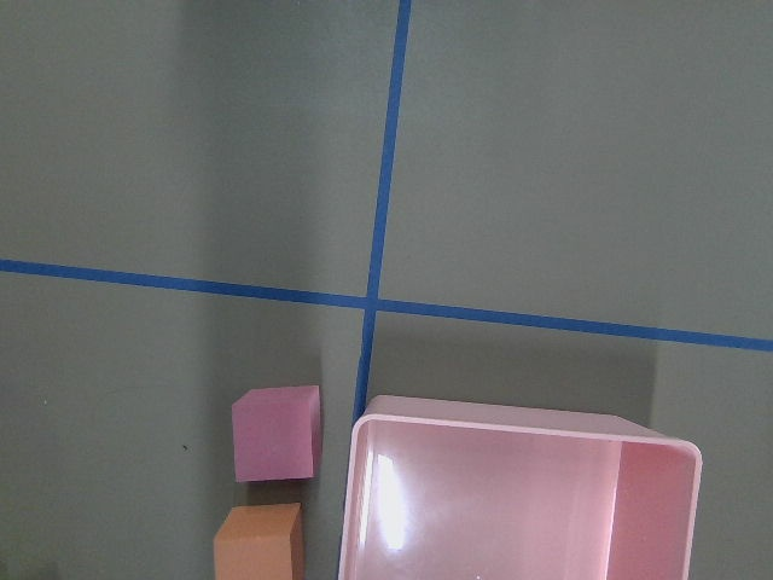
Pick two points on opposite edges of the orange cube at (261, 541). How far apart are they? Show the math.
Real size ≈ 7.0 cm
Opposite edges: (214, 541), (301, 541)
Apparent size = 301 − 214 = 87 px
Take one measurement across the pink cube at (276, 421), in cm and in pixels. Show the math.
Real size ≈ 7.2 cm
Opposite edges: (275, 388), (279, 479)
Apparent size = √((279 − 275)² + (479 − 388)²) = 91 px
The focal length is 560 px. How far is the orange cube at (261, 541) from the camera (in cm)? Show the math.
Distance from the camera = focal length × real size / apparent size = 560 × 7.0 / 87 = 45.1 cm
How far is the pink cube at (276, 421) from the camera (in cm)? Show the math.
Distance from the camera = focal length × real size / apparent size = 560 × 7.2 / 91 = 44.3 cm
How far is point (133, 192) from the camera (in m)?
0.478
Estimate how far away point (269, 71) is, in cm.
47.5
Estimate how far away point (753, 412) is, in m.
0.495
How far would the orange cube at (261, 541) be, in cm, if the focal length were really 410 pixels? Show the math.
Distance from the camera = focal length × real size / apparent size = 410 × 7.0 / 87 = 33.0 cm
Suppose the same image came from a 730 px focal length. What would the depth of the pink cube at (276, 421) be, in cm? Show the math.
Distance from the camera = focal length × real size / apparent size = 730 × 7.2 / 91 = 57.8 cm
